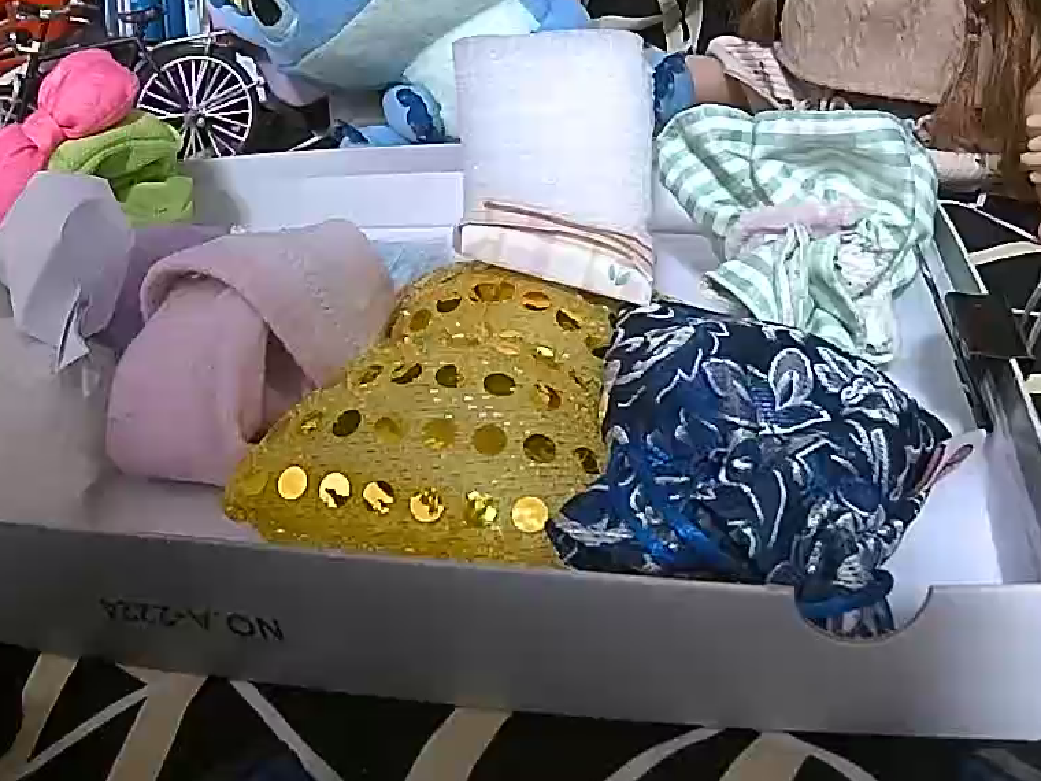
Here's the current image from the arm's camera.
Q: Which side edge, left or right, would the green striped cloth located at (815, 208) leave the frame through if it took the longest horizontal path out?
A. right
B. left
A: B
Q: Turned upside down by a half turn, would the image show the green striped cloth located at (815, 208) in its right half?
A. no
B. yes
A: A
